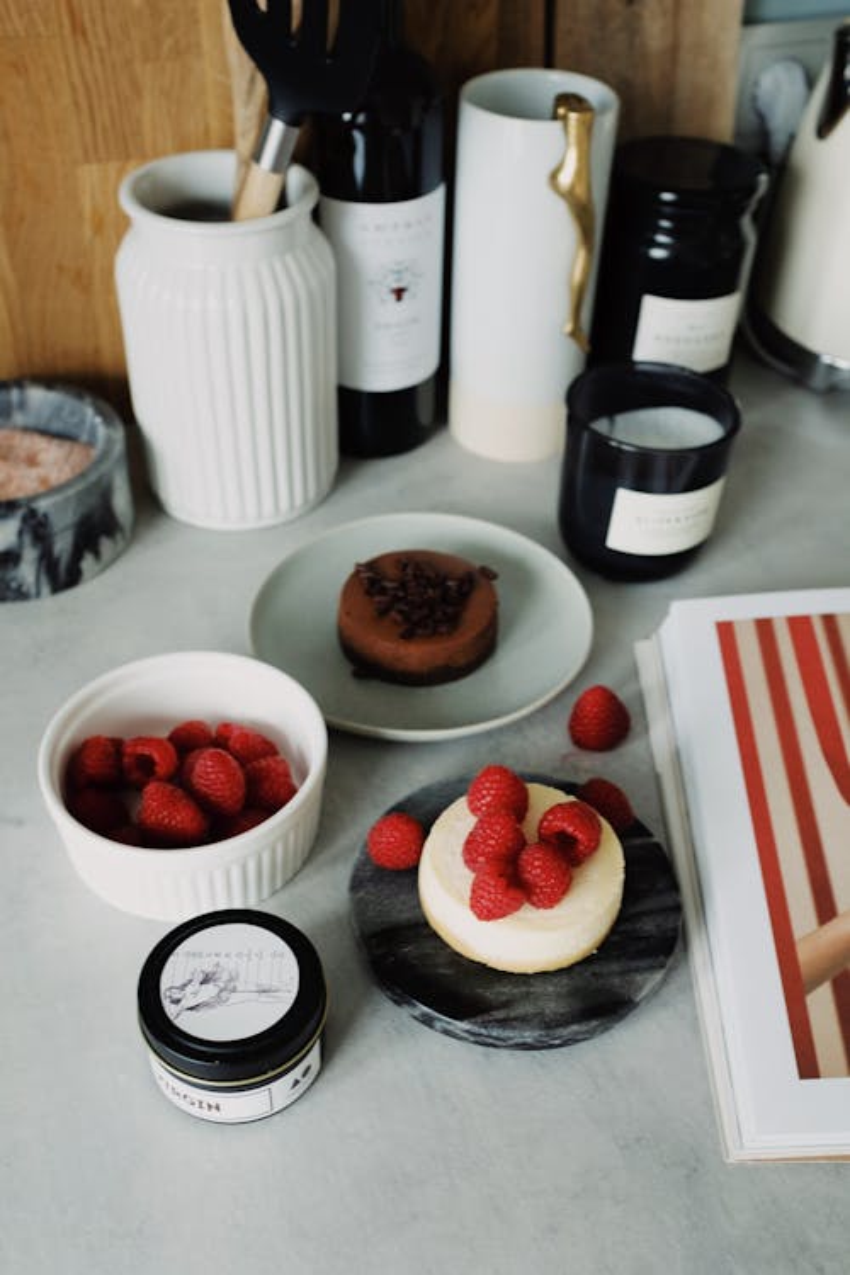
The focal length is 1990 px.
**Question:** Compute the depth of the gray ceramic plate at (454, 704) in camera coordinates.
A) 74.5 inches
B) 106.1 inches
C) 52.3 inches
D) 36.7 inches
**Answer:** D

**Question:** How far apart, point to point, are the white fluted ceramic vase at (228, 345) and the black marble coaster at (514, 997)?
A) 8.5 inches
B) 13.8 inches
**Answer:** B

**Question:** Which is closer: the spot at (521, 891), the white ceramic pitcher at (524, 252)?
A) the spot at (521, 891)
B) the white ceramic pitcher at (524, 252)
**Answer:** A

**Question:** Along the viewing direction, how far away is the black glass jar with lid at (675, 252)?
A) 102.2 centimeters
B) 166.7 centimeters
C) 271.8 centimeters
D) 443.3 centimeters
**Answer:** A

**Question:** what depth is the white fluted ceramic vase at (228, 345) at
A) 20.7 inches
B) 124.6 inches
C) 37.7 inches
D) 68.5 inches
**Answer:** C

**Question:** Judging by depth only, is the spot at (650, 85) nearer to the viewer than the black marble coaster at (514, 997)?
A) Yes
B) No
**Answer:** B

